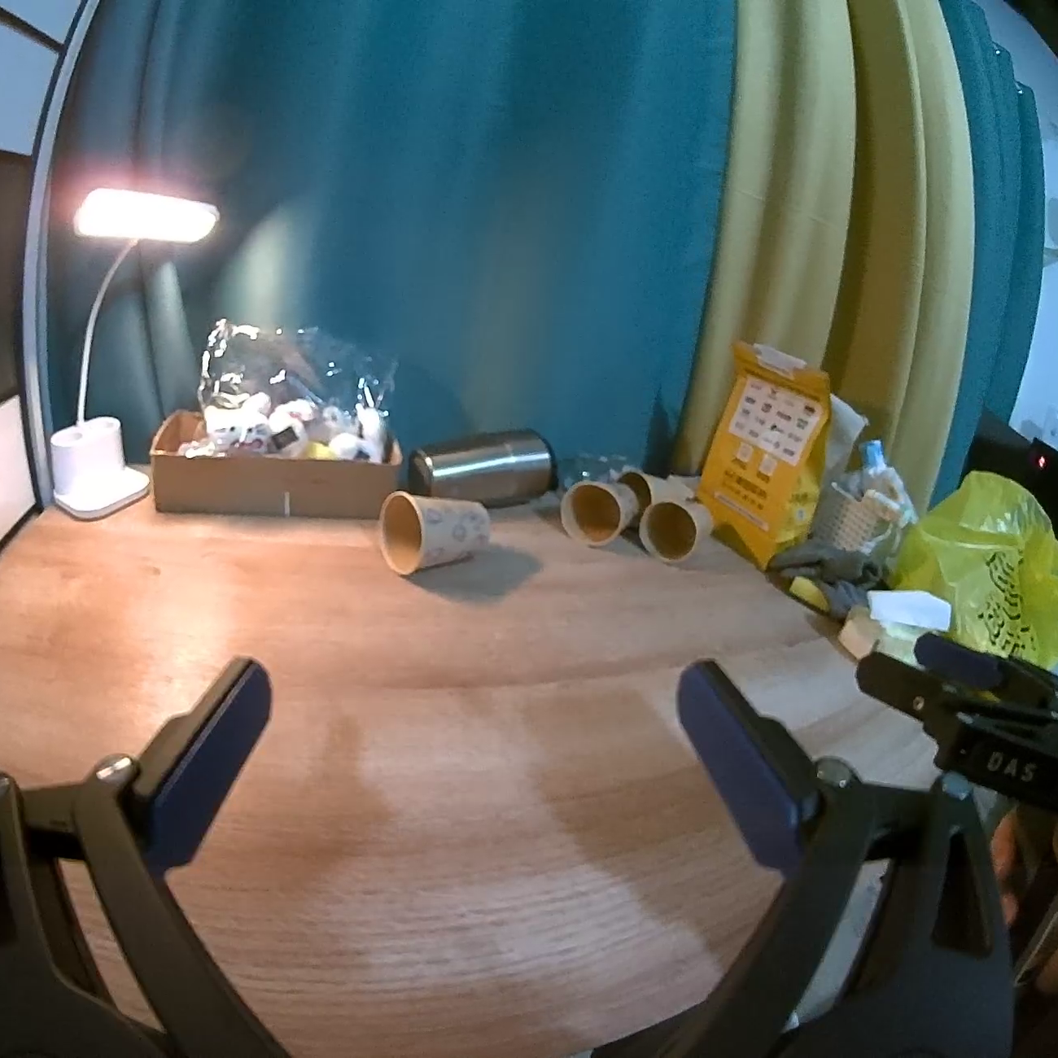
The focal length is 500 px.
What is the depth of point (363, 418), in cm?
53.2
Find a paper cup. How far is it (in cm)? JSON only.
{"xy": [434, 532], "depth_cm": 41.5}
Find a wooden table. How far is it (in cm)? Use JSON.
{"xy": [391, 732], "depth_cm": 28.3}
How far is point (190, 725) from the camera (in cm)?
8.0
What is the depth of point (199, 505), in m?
0.452
